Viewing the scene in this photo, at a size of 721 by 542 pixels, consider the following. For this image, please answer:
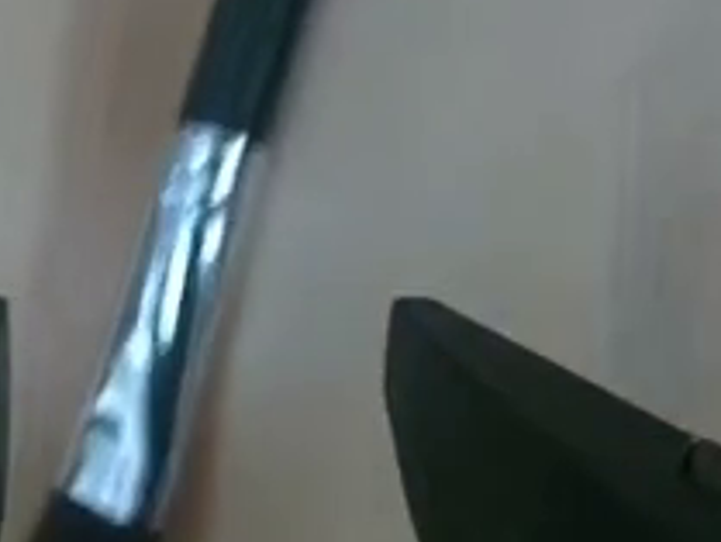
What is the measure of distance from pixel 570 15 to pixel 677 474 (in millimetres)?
81

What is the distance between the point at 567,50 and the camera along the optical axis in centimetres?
14.5

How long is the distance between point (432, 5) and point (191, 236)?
0.139ft

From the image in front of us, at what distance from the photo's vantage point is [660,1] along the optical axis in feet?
0.476

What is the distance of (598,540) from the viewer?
77 millimetres

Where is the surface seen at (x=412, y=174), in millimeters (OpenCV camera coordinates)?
(6, -12, 143)

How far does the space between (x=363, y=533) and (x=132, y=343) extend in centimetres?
3.6

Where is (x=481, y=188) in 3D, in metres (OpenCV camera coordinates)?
(0.014, -0.010, 0.143)

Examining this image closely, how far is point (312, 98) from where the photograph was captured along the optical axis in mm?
144

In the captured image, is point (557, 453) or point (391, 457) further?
point (391, 457)

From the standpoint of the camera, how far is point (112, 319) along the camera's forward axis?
0.463ft

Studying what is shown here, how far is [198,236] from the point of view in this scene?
140mm

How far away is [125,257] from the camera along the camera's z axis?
5.59 inches

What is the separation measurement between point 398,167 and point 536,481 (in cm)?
6.6

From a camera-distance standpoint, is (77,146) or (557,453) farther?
(77,146)

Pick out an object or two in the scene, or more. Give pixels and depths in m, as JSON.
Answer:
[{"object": "dark-handled brush", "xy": [208, 150], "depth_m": 0.140}]

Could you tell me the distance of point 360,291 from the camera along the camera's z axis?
0.467ft
